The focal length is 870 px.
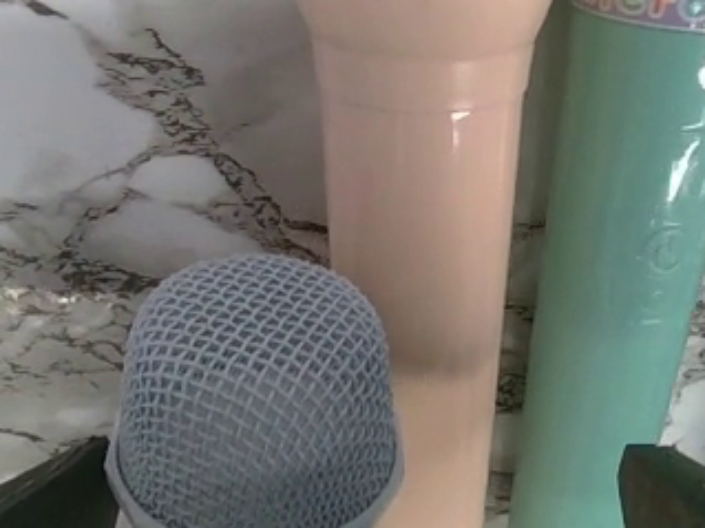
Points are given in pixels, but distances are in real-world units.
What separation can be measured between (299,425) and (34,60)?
0.09 meters

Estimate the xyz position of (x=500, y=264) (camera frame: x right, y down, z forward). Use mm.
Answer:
(27, 0, 155)

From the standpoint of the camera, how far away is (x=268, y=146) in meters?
0.18

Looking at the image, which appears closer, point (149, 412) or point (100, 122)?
point (149, 412)

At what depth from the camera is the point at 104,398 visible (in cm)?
19.1

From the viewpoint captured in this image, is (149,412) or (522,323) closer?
(149,412)

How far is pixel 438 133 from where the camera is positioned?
0.13m

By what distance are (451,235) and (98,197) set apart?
0.238 feet

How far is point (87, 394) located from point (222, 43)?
8.0 centimetres

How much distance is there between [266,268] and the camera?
0.435 ft

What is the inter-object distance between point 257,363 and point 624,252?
0.08m

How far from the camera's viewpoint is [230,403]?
118 millimetres

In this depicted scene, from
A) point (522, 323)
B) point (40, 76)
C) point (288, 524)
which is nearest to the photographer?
point (288, 524)

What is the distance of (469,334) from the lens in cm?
15.7

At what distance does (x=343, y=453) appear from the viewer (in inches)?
4.80

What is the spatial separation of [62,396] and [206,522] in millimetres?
84

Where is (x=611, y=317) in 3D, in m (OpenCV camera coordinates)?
(0.051, 0.010, 0.166)

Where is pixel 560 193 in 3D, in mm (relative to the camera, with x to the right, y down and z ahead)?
(39, -13, 161)

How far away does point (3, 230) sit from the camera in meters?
0.17

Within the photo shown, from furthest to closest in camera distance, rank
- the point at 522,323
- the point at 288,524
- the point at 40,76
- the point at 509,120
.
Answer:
the point at 522,323 > the point at 40,76 > the point at 509,120 > the point at 288,524

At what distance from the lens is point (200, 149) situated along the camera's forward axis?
0.569 feet

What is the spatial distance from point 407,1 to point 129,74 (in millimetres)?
66
